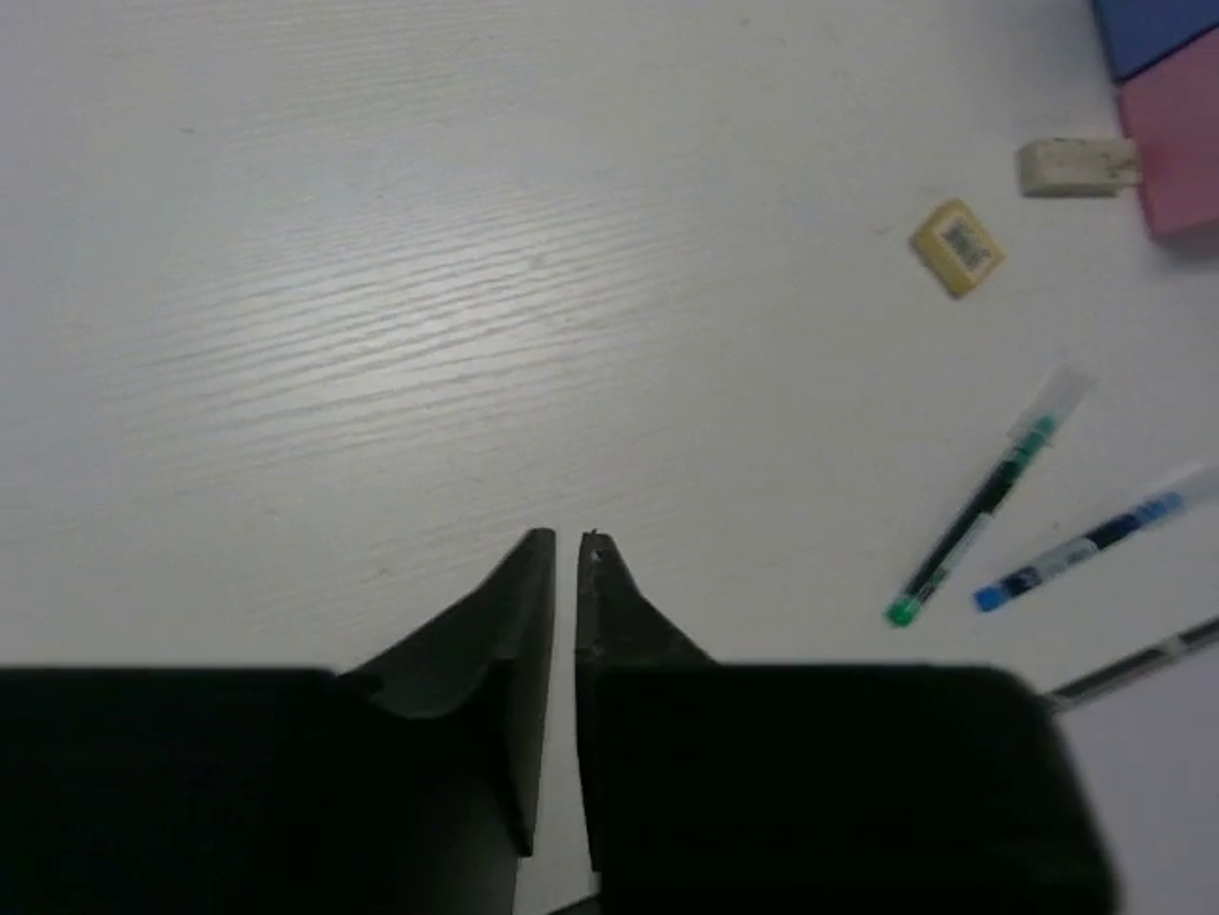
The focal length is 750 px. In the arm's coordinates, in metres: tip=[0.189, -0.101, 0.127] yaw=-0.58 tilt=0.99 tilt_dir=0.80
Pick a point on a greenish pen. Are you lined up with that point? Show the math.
Greenish pen: pixel (987, 504)
Where the gripper would land, going straight down: (487, 538)
Gap right in the image ~ 0.206 m
Gap up in the image ~ 0.013 m
Image right, in the arm's axes = (cos(yaw), sin(yaw)) = (cos(-0.58), sin(-0.58)) = (0.836, -0.548)
Image up, in the arm's axes = (-sin(yaw), cos(yaw)) = (0.548, 0.836)
Move = gap right * image right + gap up * image up = 0.206 * (0.836, -0.548) + 0.013 * (0.548, 0.836) = (0.179, -0.102) m
Goal = tip + move = (0.189, -0.101) + (0.179, -0.102) = (0.368, -0.203) m
Length of the move = sqrt(0.179**2 + (-0.102)**2) = 0.206 m
Lined up (within 0.02 m)? 0.206 >= 0.02, so no
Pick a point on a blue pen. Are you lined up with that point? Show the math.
Blue pen: pixel (1098, 542)
Where the gripper would land, going straight down: (487, 538)
Gap right in the image ~ 0.263 m
Gap up in the image ~ -0.004 m
Image right, in the arm's axes = (cos(yaw), sin(yaw)) = (cos(-0.58), sin(-0.58)) = (0.836, -0.548)
Image up, in the arm's axes = (-sin(yaw), cos(yaw)) = (0.548, 0.836)
Move = gap right * image right + gap up * image up = 0.263 * (0.836, -0.548) + (-0.004) * (0.548, 0.836) = (0.218, -0.147) m
Goal = tip + move = (0.189, -0.101) + (0.218, -0.147) = (0.407, -0.248) m
Length of the move = sqrt(0.218**2 + (-0.147)**2) = 0.263 m
Lined up (within 0.02 m)? 0.263 >= 0.02, so no
